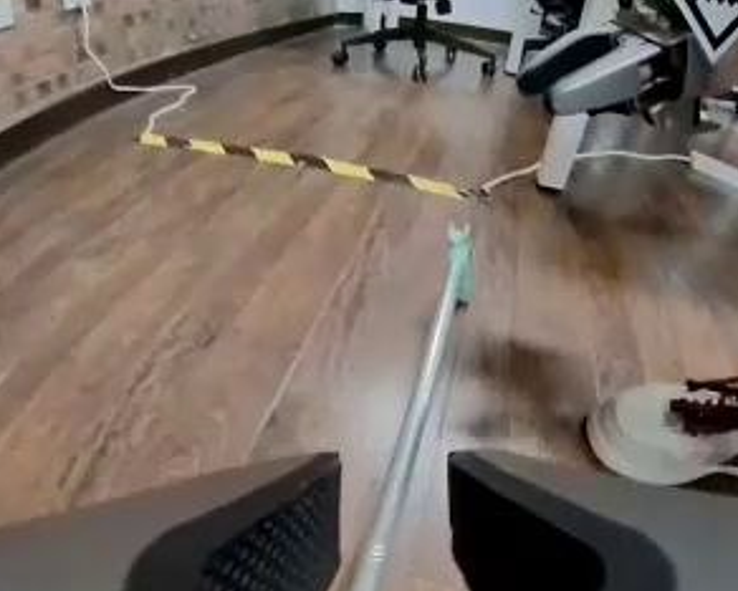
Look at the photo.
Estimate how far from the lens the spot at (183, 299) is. 18.0in
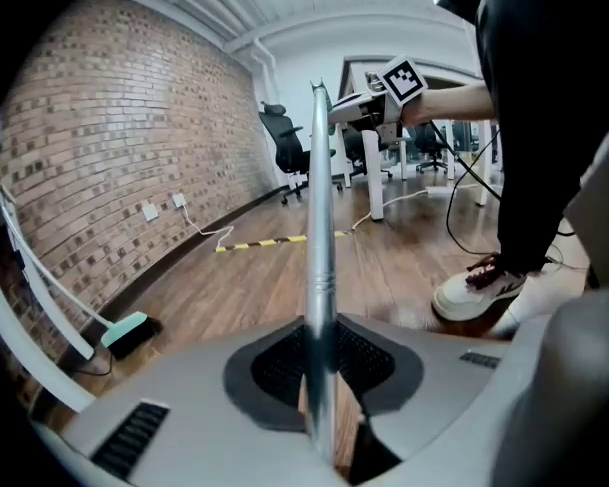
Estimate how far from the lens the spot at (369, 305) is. 12.8in
